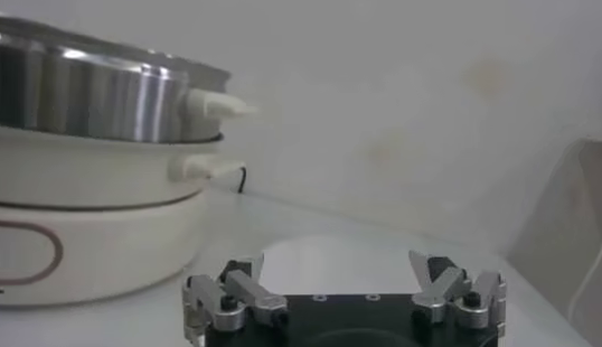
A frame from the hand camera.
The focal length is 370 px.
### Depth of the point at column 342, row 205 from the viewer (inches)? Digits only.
29.2

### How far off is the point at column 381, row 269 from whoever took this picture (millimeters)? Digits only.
495

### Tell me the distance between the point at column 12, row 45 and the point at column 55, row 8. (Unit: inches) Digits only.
25.2

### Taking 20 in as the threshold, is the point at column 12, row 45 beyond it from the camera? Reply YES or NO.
NO

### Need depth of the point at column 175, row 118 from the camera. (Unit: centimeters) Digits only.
33.5

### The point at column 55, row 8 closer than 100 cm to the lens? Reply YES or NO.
YES

